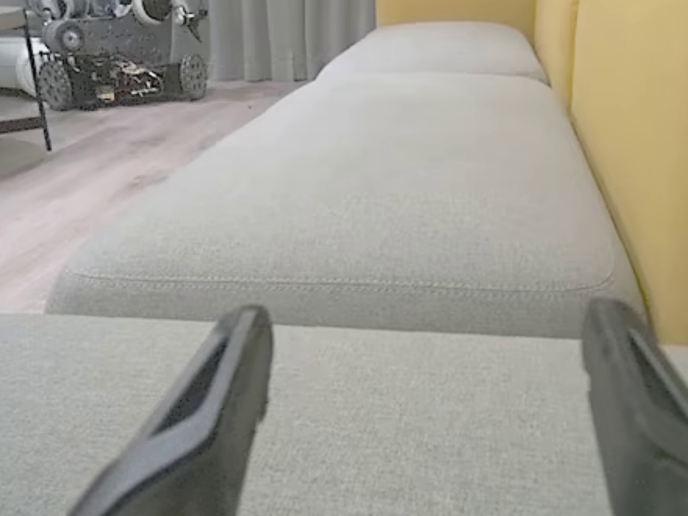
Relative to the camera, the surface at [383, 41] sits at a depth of 225 cm.
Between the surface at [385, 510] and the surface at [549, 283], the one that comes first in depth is the surface at [385, 510].
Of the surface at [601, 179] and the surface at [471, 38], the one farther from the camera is the surface at [471, 38].
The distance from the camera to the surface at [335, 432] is 37 cm.
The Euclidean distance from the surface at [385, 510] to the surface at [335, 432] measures 6 cm.
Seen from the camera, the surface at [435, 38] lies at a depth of 225 cm.
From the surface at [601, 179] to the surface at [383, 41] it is 133 cm.
